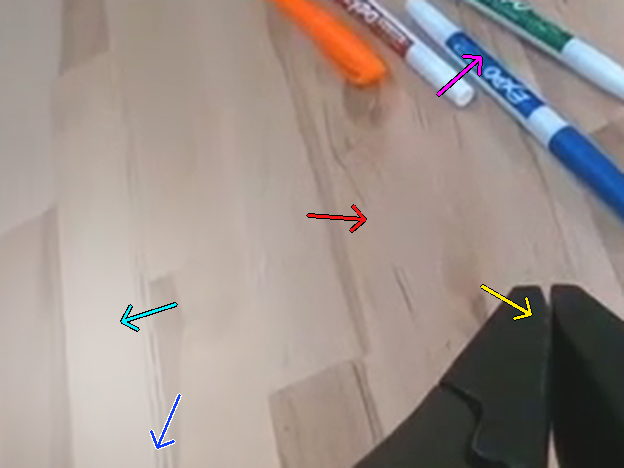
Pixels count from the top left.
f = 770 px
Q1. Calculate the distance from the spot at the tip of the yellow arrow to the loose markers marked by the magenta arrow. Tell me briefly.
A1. It's about 19.8 cm.

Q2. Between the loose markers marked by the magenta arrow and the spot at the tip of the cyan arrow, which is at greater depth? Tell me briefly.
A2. Farther: the spot at the tip of the cyan arrow

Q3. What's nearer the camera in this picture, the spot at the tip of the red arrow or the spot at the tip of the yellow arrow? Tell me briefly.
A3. The spot at the tip of the yellow arrow is in front.

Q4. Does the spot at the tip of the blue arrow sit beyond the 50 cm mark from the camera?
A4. No.

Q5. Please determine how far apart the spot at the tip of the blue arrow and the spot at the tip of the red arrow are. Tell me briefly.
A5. Just about 11.3 cm.

